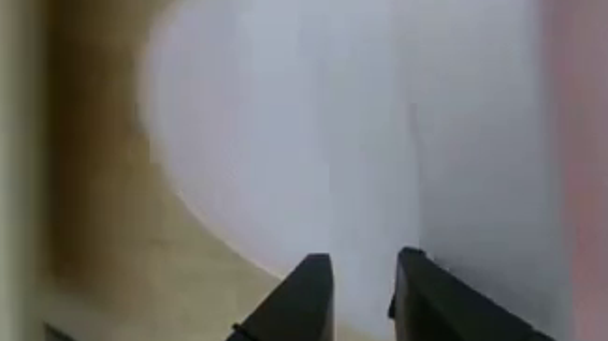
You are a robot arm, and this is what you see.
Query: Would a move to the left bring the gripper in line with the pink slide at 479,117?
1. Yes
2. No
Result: 2
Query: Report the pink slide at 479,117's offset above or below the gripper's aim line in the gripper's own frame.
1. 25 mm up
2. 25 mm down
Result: 1
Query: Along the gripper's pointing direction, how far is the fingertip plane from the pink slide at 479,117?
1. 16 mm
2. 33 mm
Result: 1
